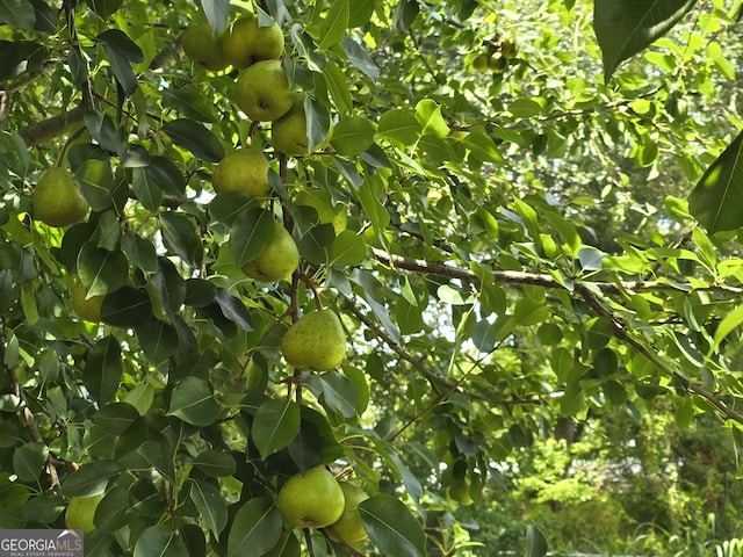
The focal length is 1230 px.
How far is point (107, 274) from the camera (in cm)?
126.0
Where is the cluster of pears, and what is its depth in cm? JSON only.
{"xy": [254, 76], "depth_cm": 119.5}
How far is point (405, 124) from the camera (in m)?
1.382
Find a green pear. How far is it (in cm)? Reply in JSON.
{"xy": [311, 499], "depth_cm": 116.6}
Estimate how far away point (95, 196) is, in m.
1.253
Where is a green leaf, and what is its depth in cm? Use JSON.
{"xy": [103, 369], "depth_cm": 136.6}
